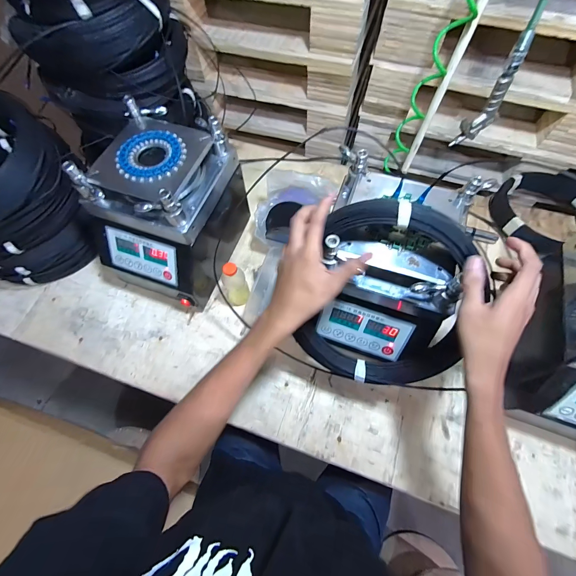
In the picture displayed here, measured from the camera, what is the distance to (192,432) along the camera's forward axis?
1.177ft

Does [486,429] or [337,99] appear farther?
[337,99]

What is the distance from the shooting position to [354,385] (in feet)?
1.956

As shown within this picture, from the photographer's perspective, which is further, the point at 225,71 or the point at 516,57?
the point at 225,71

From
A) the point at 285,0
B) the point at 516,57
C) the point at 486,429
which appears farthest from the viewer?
the point at 285,0

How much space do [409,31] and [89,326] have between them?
965mm

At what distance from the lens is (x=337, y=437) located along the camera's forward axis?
0.559 meters

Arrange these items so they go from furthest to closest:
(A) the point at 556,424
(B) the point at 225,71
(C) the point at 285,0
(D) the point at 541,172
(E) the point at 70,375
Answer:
(E) the point at 70,375 → (B) the point at 225,71 → (D) the point at 541,172 → (C) the point at 285,0 → (A) the point at 556,424

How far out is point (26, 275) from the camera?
25.36 inches

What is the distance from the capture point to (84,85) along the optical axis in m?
0.627

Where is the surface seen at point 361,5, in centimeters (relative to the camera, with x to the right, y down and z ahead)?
(15.9, -61.4, 62.2)

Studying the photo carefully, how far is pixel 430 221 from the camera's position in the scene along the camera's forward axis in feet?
1.201

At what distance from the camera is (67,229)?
0.630m

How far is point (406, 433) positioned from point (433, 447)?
5.5cm

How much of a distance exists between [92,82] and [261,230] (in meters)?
0.482

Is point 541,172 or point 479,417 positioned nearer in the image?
point 479,417

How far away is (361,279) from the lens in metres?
0.435

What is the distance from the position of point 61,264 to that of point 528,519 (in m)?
0.931

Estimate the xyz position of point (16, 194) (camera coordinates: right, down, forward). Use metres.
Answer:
(-0.488, -0.169, 0.513)

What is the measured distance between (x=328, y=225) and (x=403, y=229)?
0.115 metres

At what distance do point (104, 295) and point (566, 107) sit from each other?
1.157 meters

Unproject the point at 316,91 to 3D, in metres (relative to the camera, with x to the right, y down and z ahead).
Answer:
(0.081, -0.563, 0.821)

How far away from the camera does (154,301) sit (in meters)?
0.685
